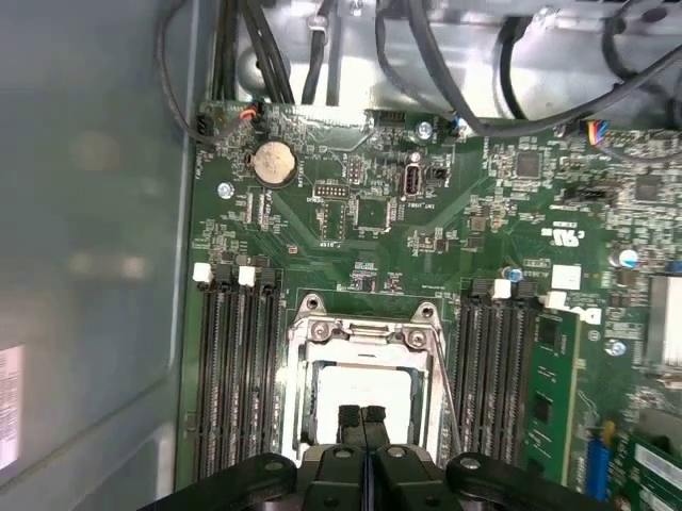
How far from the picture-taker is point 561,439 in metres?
0.175

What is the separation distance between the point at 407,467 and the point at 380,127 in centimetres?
15.5

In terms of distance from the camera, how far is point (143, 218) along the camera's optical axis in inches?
6.53

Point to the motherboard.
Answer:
[352,229]

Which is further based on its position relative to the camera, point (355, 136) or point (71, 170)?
point (355, 136)

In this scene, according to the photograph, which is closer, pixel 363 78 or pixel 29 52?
pixel 29 52

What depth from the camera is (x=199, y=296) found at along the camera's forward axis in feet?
0.680

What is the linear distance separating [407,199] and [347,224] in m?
0.031

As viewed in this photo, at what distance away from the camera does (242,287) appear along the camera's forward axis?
19.8 centimetres

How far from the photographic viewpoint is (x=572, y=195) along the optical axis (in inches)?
7.98

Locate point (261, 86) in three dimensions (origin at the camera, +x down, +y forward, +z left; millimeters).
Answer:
(-91, 220, 40)

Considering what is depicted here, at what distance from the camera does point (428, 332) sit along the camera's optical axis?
202 millimetres

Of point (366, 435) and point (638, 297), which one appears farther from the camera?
point (638, 297)

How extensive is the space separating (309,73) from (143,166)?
0.336 ft

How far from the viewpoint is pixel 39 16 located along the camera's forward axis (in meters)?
0.104

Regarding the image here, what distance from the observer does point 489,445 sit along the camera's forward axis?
0.203 meters

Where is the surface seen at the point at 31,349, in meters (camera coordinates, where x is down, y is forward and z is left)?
(0.024, 0.110, 0.081)

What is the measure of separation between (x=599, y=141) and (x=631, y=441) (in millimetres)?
132
